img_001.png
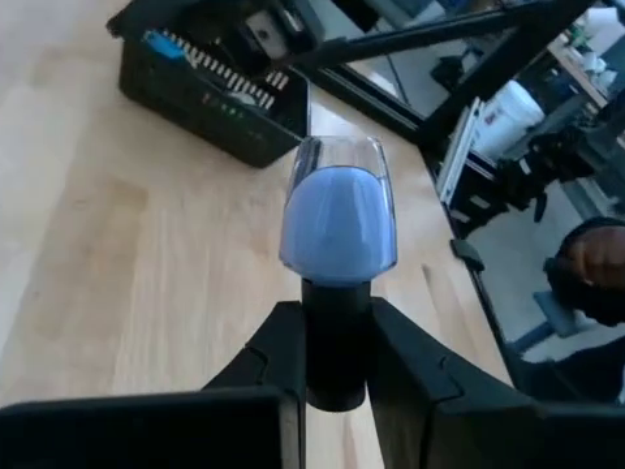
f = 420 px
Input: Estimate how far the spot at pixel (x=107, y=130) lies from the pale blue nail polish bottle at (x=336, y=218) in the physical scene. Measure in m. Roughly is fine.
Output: ~0.25 m
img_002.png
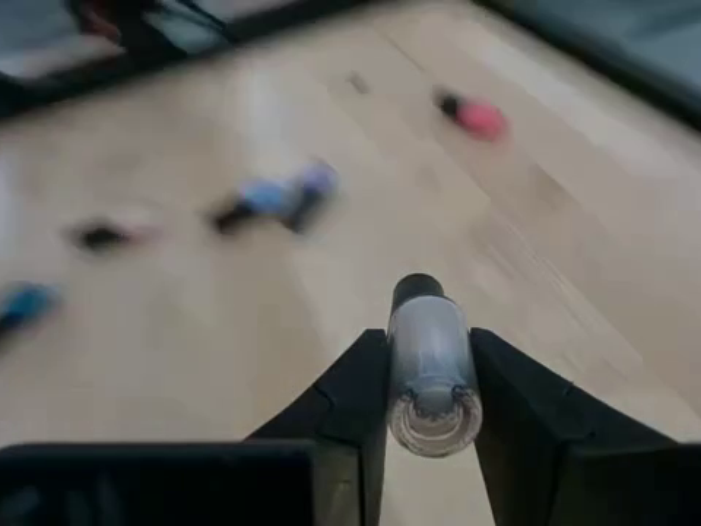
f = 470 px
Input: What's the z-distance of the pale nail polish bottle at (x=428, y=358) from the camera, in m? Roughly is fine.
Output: ~0.09 m
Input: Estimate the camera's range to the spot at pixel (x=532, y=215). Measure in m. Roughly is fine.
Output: ~0.30 m
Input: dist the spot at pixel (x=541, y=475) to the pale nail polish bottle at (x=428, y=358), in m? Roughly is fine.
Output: ~0.03 m
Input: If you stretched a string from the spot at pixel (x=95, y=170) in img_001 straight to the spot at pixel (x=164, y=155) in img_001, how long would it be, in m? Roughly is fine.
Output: ~0.06 m
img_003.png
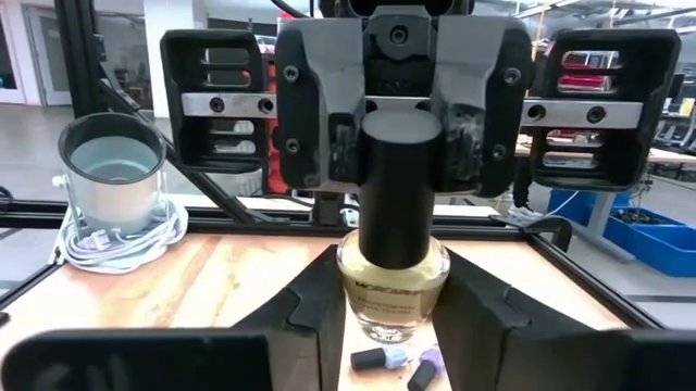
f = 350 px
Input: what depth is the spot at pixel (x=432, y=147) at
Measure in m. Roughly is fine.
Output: ~0.07 m
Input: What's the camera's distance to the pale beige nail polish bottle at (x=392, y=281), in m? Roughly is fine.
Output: ~0.08 m
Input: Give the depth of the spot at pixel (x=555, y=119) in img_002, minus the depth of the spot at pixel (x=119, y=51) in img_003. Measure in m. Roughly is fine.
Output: -4.04 m
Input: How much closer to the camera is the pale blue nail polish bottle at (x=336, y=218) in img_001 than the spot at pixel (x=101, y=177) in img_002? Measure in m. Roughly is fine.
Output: 0.33 m
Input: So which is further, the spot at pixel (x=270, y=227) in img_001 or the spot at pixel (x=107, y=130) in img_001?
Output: the spot at pixel (x=270, y=227) in img_001
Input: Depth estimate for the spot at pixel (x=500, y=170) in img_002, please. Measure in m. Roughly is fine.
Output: ~0.34 m
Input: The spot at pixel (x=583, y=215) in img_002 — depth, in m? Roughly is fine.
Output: ~0.30 m
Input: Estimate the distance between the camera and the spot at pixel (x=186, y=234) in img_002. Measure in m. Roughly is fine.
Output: ~0.35 m
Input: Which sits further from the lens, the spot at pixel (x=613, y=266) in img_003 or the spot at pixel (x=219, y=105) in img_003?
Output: the spot at pixel (x=613, y=266) in img_003
